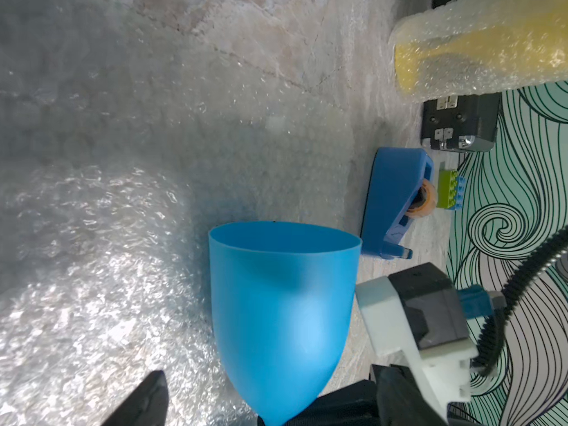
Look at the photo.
How far does the blue tape dispenser at 394,198 lie from the point of view of this shot (m)?
Answer:
0.289 metres
Tell me the distance from the viewpoint to the surface at 363,1. (in m)
Answer:
0.261 metres
Please tell me the depth of the surface at 244,79 as seen from the camera. (in m)
Answer:
0.175 metres
What's farther from the viewpoint: the surface at 197,312 or the surface at 136,160?
Answer:
the surface at 197,312
Give me the direct distance from the surface at 238,32 to the blue tape dispenser at 394,198. (in m)
Answer:
0.206 metres
